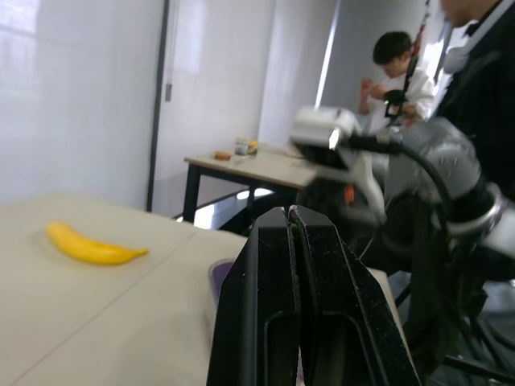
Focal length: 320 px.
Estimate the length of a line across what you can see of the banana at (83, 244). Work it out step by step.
Physical size ≈ 15.4 cm
Opposite edges: (45, 233), (131, 260)
Apparent size = √((131 - 45)² + (260 - 233)²) = 90 px
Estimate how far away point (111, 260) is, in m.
0.494
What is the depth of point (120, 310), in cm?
40.5
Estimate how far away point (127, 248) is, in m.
0.523
